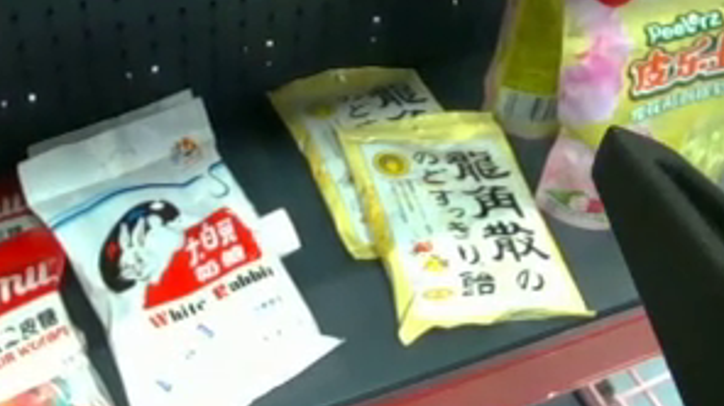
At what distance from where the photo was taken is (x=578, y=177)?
0.60 m

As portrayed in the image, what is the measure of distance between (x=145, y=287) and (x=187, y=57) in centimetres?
20.5

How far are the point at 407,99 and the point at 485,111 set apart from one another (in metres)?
0.06

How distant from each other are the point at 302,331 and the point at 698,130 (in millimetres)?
305

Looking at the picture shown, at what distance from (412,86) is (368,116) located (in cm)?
5.8

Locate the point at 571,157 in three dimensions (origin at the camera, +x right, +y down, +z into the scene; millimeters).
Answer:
(143, -32, 592)

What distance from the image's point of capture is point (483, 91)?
0.71 m

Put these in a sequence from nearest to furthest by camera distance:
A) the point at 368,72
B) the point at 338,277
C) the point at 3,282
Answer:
the point at 3,282, the point at 338,277, the point at 368,72

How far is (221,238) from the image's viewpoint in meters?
0.52

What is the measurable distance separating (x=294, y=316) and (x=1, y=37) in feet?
0.91

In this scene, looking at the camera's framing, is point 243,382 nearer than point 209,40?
Yes

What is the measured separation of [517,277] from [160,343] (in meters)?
0.24

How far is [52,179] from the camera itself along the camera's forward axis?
516 millimetres

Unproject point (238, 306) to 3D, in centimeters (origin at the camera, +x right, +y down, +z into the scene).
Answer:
(-7.8, 6.5, 50.1)

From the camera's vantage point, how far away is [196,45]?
0.60 metres

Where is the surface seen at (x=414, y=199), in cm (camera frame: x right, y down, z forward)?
(3.5, -0.3, 58.4)

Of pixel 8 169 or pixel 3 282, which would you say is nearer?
pixel 3 282

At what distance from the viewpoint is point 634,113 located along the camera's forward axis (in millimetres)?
563

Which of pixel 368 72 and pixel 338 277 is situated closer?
pixel 338 277

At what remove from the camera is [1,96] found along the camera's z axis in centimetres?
55.1

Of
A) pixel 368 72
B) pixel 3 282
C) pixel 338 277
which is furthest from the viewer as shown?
pixel 368 72

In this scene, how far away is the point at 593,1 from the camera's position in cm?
52.9

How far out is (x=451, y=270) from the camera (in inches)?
21.68
